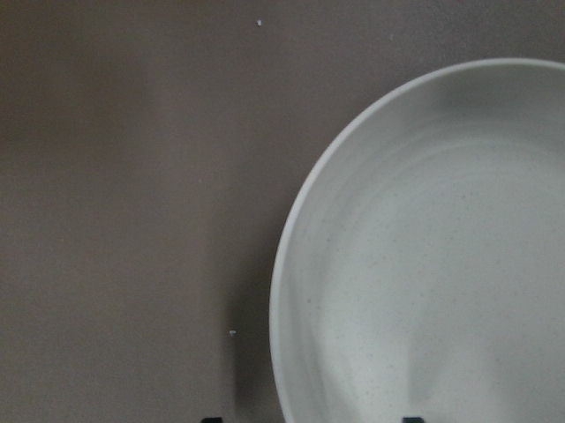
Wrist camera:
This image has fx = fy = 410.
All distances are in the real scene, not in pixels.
The estimated distance from point 27,18 to point 437,260 is 203 millimeters.
Seen from the camera, point 309,252 lies at a depth of 161 millimeters.
In the real scene, point 538,333 and point 189,241 are separated by 152 millimeters, point to point.
The direct distance between point 16,172 and point 309,252 works out to 124 millimeters.
The range from the camera to point 27,18 is 175 millimeters.
The estimated depth of point 437,260 from the camera is 173 millimeters.
